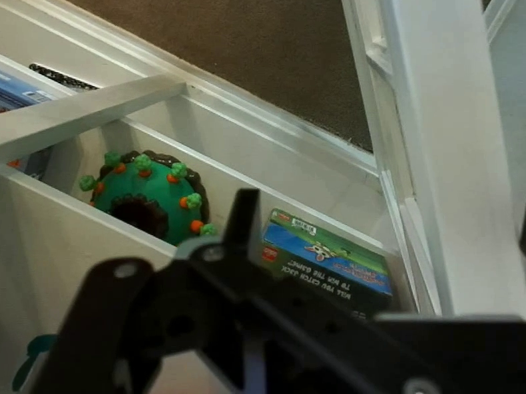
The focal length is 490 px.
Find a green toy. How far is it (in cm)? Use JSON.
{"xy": [147, 188], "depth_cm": 72.3}
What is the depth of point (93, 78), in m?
1.054
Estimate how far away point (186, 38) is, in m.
1.120
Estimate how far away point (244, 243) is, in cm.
12.6
